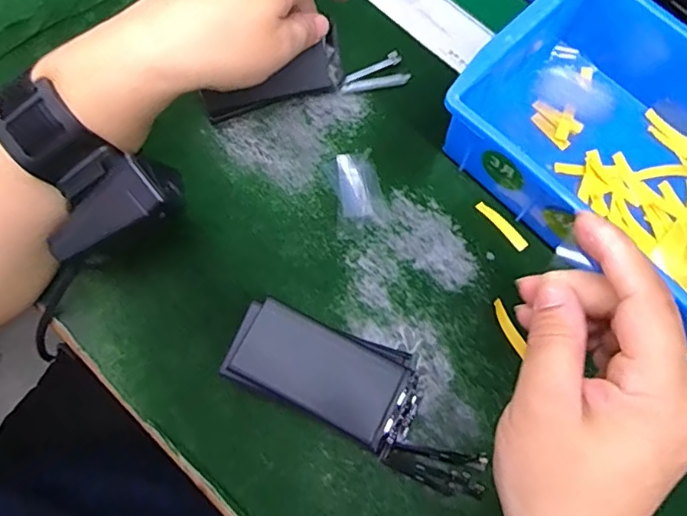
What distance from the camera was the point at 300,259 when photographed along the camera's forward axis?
0.324 metres

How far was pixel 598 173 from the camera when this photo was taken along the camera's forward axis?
334 mm

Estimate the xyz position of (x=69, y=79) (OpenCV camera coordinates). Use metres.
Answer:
(-0.126, -0.082, 0.245)

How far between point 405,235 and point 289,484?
158 mm

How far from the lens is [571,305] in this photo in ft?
0.686

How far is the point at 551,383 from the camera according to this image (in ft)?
0.630

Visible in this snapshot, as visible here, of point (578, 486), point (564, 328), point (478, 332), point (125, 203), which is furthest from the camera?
point (478, 332)

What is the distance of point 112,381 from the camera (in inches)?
11.94

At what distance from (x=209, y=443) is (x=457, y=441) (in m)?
0.137

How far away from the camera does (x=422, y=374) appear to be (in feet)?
1.009

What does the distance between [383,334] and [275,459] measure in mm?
92

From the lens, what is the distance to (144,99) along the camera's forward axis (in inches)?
10.11

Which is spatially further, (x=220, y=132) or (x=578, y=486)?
(x=220, y=132)

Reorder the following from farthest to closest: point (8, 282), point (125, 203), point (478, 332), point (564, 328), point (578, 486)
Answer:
point (478, 332) > point (8, 282) > point (125, 203) > point (564, 328) > point (578, 486)

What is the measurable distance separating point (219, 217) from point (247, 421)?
0.400 ft

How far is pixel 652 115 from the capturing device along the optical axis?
0.346m

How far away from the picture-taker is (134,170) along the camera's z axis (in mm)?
251

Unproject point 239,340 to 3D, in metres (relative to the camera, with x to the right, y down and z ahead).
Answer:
(-0.054, 0.043, 0.279)

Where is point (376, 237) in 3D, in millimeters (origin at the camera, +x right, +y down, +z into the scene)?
(21, -13, 330)

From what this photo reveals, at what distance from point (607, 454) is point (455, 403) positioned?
0.134 meters

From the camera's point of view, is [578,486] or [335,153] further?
[335,153]

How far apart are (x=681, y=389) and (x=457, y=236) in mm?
172

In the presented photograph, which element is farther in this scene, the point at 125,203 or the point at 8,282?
the point at 8,282
